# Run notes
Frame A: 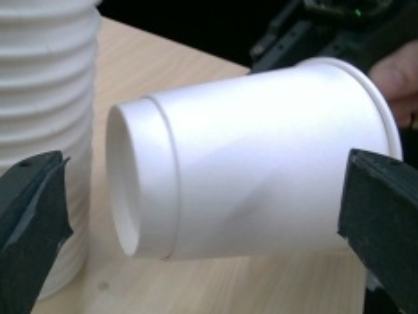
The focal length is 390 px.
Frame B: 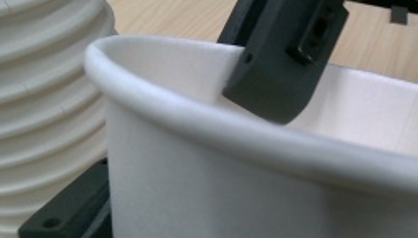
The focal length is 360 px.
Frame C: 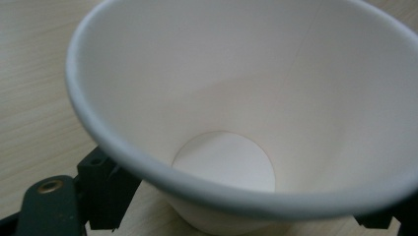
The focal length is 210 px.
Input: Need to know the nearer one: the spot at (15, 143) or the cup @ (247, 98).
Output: The cup @ (247, 98).
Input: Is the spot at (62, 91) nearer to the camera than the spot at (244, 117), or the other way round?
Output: The spot at (244, 117).
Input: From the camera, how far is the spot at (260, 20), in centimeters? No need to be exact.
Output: About 8 centimetres.
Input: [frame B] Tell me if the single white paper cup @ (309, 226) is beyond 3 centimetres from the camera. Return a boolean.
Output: True
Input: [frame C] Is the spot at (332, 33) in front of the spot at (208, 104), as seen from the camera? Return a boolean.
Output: True
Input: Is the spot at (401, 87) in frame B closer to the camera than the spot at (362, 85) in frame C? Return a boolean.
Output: False
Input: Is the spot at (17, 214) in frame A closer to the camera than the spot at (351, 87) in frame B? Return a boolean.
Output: True
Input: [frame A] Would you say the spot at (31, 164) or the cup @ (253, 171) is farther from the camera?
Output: The cup @ (253, 171).
